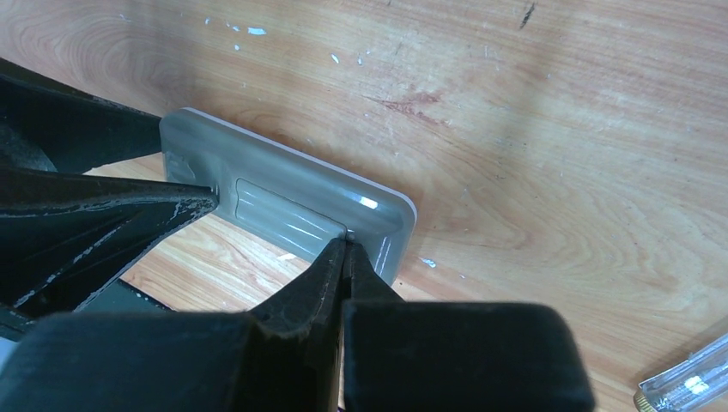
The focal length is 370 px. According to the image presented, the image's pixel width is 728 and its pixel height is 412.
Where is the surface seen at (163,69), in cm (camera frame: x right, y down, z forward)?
(-9.9, -6.7, 18.4)

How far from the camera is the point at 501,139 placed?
13.3 cm

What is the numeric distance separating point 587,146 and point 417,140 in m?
0.059

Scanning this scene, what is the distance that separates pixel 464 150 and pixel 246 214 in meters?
0.099

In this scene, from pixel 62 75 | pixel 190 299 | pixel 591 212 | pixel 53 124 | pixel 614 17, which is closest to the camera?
pixel 614 17

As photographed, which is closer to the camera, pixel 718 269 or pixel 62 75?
pixel 718 269

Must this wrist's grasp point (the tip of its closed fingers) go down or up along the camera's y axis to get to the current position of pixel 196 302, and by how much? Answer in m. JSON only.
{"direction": "down", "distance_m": 0.052}

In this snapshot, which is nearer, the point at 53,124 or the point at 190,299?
the point at 53,124

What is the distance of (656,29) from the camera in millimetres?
104

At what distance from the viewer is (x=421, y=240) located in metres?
0.164

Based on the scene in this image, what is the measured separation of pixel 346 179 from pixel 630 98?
3.93 inches

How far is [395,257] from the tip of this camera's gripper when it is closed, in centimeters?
2.1

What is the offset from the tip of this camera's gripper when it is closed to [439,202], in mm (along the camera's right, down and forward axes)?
(39, -19, 4)

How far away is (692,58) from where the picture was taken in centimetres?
10.4

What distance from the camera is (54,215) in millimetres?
121

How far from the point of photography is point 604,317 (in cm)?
14.5

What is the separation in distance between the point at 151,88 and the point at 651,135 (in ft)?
0.720

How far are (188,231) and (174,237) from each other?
1.6 cm

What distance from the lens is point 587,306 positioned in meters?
0.146

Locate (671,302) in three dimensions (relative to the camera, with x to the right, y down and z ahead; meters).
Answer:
(0.114, 0.036, 0.133)

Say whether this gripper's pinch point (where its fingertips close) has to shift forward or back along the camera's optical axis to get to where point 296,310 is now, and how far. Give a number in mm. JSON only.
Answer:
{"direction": "back", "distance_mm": 71}

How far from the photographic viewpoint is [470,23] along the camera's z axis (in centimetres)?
12.2

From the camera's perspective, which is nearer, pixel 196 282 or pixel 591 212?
pixel 591 212

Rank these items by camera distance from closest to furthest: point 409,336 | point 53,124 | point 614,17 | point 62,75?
point 409,336, point 614,17, point 53,124, point 62,75

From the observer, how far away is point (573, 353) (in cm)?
3.2

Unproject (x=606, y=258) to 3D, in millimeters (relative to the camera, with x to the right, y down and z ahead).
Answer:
(91, 20, 136)

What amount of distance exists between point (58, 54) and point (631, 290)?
12.19 inches
